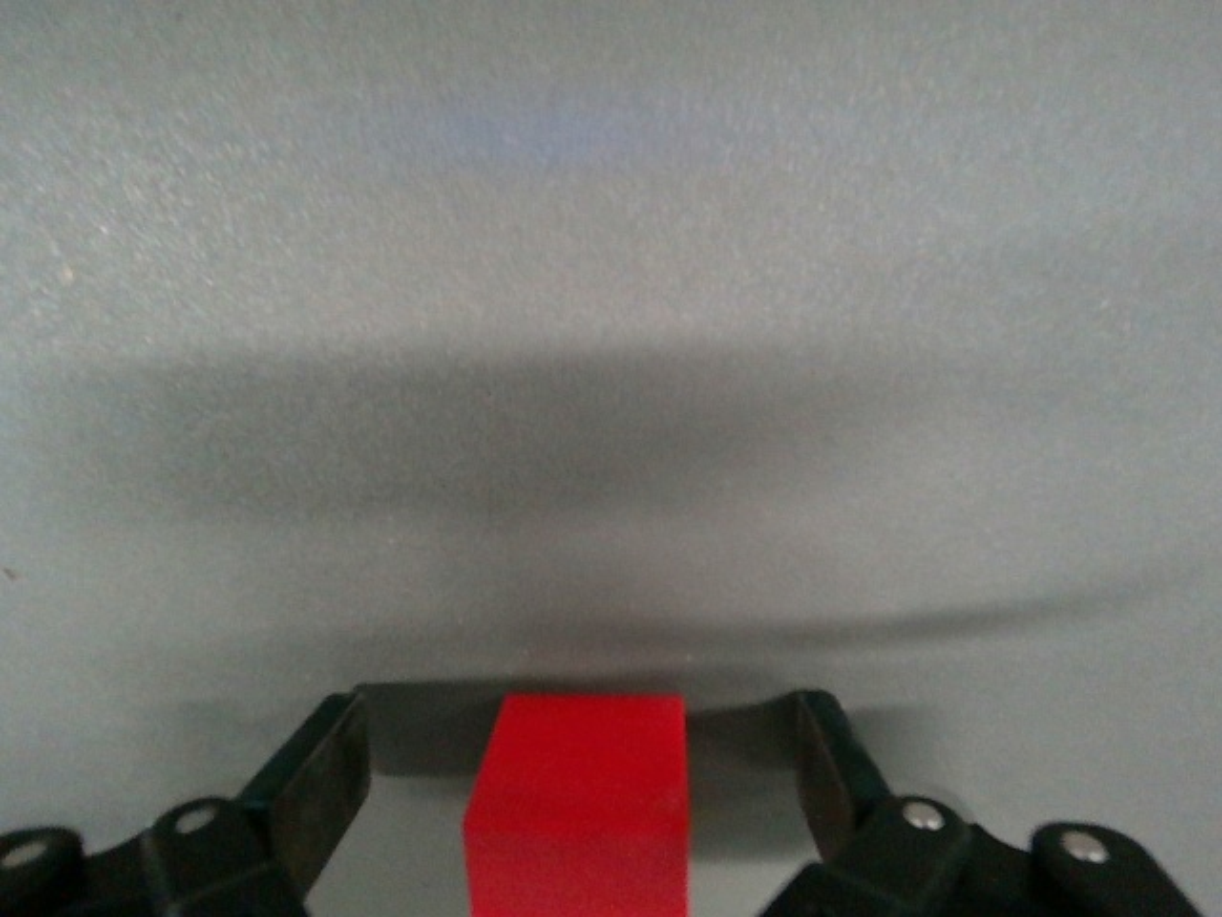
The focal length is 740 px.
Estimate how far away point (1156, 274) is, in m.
0.119
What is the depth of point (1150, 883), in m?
0.089
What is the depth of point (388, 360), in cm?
12.7
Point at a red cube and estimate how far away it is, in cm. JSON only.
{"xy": [575, 830], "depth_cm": 11.5}
